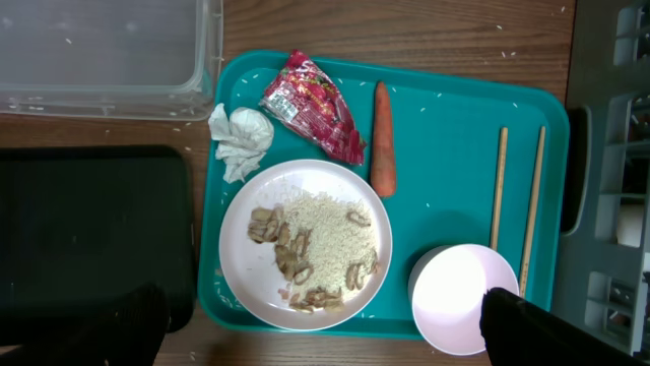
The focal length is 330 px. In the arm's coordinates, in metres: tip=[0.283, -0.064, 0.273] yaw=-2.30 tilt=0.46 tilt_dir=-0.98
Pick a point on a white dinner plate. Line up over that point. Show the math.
White dinner plate: pixel (254, 278)
Where the gripper would land: (294, 212)
Gap right in the picture ≈ -0.043 m
Gap up in the picture ≈ -0.072 m
Picture right, in the arm's axes = (cos(yaw), sin(yaw)) = (cos(-2.30), sin(-2.30)) = (-0.666, -0.746)
Picture up, in the arm's axes = (-sin(yaw), cos(yaw)) = (0.746, -0.666)
Move = gap right × picture right + gap up × picture up = -0.043 × (-0.666, -0.746) + (-0.072) × (0.746, -0.666) = (-0.025, 0.080) m
New position = tip + move = (0.283, -0.064) + (-0.025, 0.080) = (0.258, 0.016) m
Length of the move = √((-0.025)² + 0.080²) = 0.084 m
Already lined up (within 0.02 m)? 0.084 ≥ 0.02, so no
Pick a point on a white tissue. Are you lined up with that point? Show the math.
White tissue: pixel (242, 135)
Where the gripper would land: (294, 212)
Gap right in the picture ≈ -0.054 m
Gap up in the picture ≈ 0.080 m
Picture right, in the arm's axes = (cos(yaw), sin(yaw)) = (cos(-2.30), sin(-2.30)) = (-0.666, -0.746)
Picture up, in the arm's axes = (-sin(yaw), cos(yaw)) = (0.746, -0.666)
Move = gap right × picture right + gap up × picture up = -0.054 × (-0.666, -0.746) + 0.080 × (0.746, -0.666) = (0.096, -0.013) m
New position = tip + move = (0.283, -0.064) + (0.096, -0.013) = (0.379, -0.077) m
Length of the move = √(0.096² + (-0.013)²) = 0.097 m
Lined up (within 0.02 m)? 0.097 ≥ 0.02, so no
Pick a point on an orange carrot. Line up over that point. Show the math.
Orange carrot: pixel (382, 168)
Where the gripper would land: (294, 212)
Gap right in the picture ≈ 0.093 m
Gap up in the picture ≈ 0.050 m
Picture right, in the arm's axes = (cos(yaw), sin(yaw)) = (cos(-2.30), sin(-2.30)) = (-0.666, -0.746)
Picture up, in the arm's axes = (-sin(yaw), cos(yaw)) = (0.746, -0.666)
Move = gap right × picture right + gap up × picture up = 0.093 × (-0.666, -0.746) + 0.050 × (0.746, -0.666) = (-0.025, -0.103) m
New position = tip + move = (0.283, -0.064) + (-0.025, -0.103) = (0.258, -0.167) m
Length of the move = √((-0.025)² + (-0.103)²) = 0.106 m
Already lined up (within 0.02 m)? 0.106 ≥ 0.02, so no
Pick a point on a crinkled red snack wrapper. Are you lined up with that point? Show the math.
Crinkled red snack wrapper: pixel (303, 101)
Where the gripper would land: (294, 212)
Gap right in the picture ≈ 0.007 m
Gap up in the picture ≈ 0.121 m
Picture right, in the arm's axes = (cos(yaw), sin(yaw)) = (cos(-2.30), sin(-2.30)) = (-0.666, -0.746)
Picture up, in the arm's axes = (-sin(yaw), cos(yaw)) = (0.746, -0.666)
Move = gap right × picture right + gap up × picture up = 0.007 × (-0.666, -0.746) + 0.121 × (0.746, -0.666) = (0.086, -0.086) m
New position = tip + move = (0.283, -0.064) + (0.086, -0.086) = (0.369, -0.150) m
Length of the move = √(0.086² + (-0.086)²) = 0.122 m
Lined up (within 0.02 m)? 0.122 ≥ 0.02, so no
